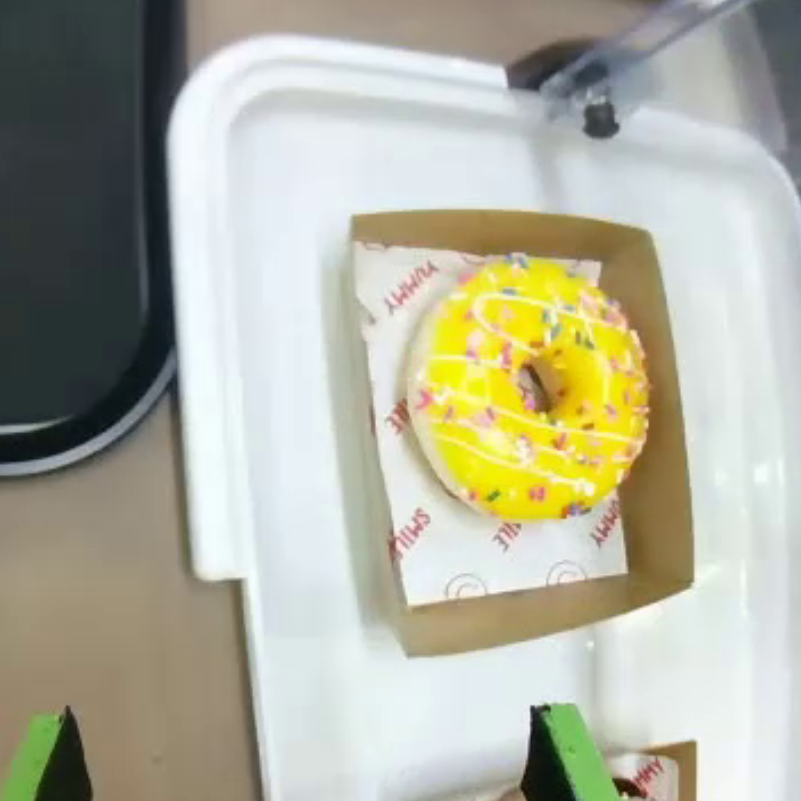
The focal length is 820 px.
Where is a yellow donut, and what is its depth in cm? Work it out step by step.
Pixel: (526, 365)
Endpoints: (527, 258), (527, 519)
Size in the image = 519 - 258 = 261 px
Real size ≈ 9.0 cm
Distance = focal length * real size / size in the image = 820 * 9.0 / 261 = 28.3 cm
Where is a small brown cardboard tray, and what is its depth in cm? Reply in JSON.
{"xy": [658, 485], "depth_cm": 30.4}
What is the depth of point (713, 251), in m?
0.359
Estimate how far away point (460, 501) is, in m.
0.292
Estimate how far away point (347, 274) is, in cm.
27.1
